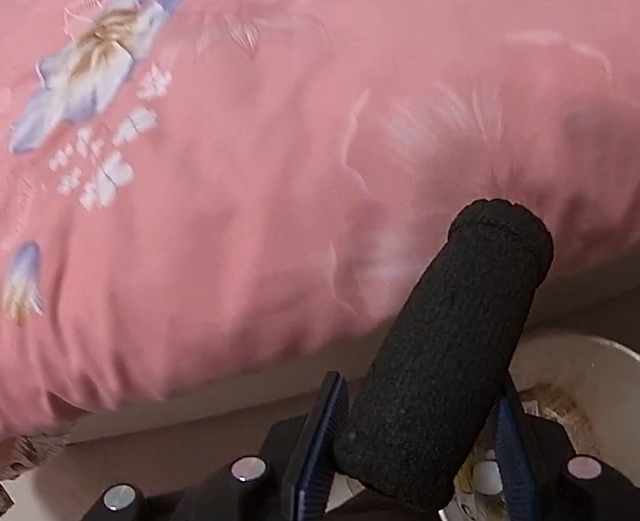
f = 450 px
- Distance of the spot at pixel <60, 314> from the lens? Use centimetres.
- 22.5 centimetres.
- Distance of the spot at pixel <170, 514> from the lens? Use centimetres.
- 7.5 centimetres.
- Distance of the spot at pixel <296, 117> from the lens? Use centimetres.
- 19.2 centimetres.
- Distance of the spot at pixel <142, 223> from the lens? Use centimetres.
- 21.2 centimetres.
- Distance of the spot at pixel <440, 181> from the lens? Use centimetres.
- 16.9 centimetres.
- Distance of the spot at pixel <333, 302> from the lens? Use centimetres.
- 18.8 centimetres.
